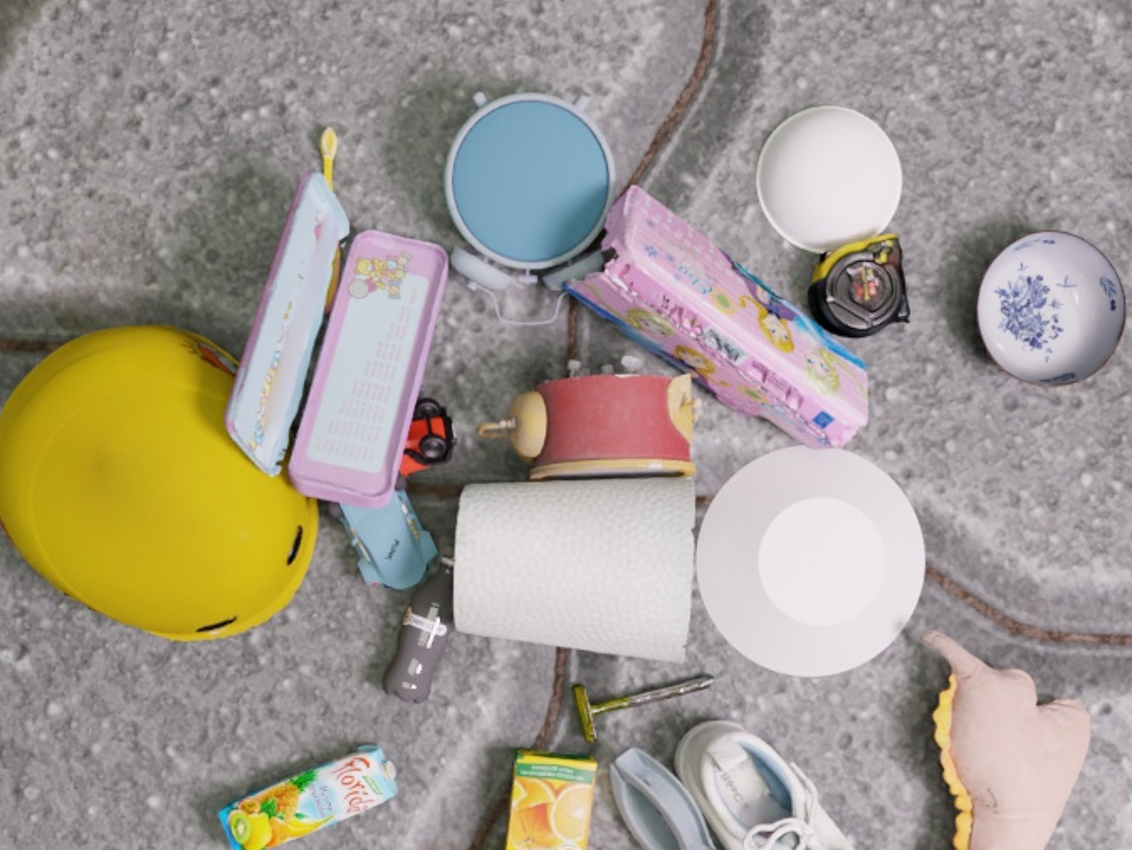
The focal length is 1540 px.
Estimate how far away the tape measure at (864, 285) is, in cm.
113.9
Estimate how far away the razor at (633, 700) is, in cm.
114.4
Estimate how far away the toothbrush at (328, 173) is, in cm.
112.5
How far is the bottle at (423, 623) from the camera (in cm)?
112.4
